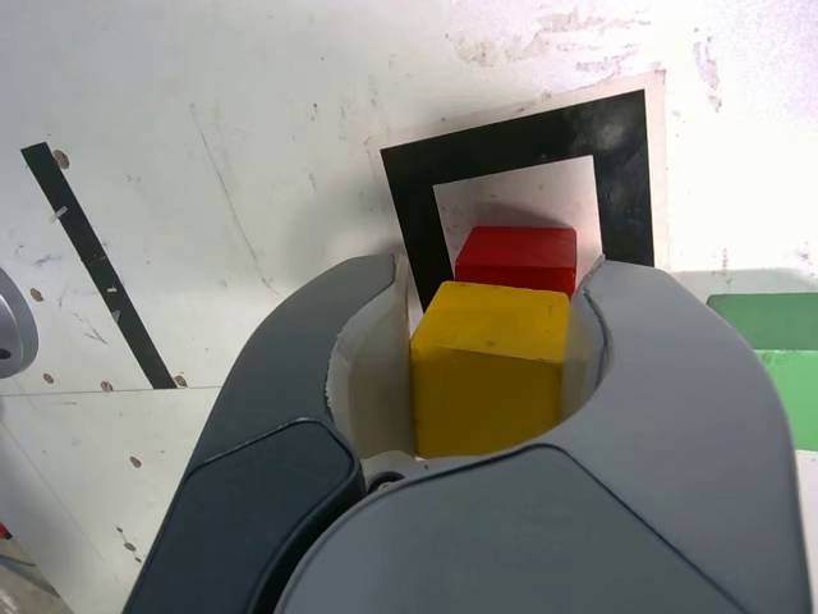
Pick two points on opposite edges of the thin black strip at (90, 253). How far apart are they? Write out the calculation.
True size ~ 14.9 cm
Endpoints: (33, 146), (162, 387)
Size in pixels = sqrt((162 - 33)**2 + (387 - 146)**2) = 273 px
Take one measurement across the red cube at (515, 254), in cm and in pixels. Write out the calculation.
True size ~ 4.0 cm
Endpoints: (462, 247), (575, 262)
Size in pixels = sqrt((575 - 462)**2 + (262 - 247)**2) = 114 px
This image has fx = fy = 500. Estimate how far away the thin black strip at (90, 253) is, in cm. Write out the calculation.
Distance = focal length * true size / size in pixels = 500 * 14.9 / 273 = 27.3 cm
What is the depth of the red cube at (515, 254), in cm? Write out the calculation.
Distance = focal length * true size / size in pixels = 500 * 4.0 / 114 = 17.5 cm
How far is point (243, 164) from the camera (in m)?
0.222
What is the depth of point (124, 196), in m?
0.249
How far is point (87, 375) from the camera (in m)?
0.326
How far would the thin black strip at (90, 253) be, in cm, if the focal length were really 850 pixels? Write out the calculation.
Distance = focal length * true size / size in pixels = 850 * 14.9 / 273 = 46.4 cm
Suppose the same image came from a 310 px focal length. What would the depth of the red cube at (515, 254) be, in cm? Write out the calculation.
Distance = focal length * true size / size in pixels = 310 * 4.0 / 114 = 10.9 cm
